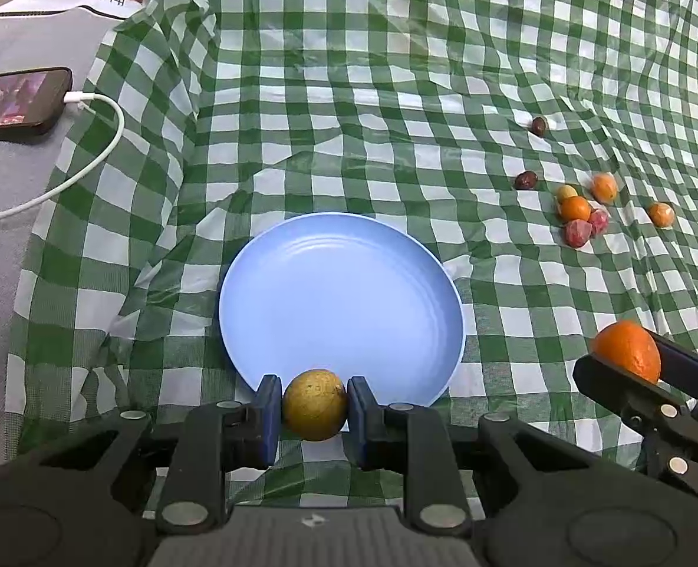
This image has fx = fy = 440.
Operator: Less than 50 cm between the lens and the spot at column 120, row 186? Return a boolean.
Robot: True
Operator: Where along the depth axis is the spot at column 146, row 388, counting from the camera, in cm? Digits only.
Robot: 30
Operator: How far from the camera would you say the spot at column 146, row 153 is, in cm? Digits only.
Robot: 33
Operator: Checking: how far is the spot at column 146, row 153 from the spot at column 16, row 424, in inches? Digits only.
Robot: 10
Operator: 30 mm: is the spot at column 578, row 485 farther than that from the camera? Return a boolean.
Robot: True
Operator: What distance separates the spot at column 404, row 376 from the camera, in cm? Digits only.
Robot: 34
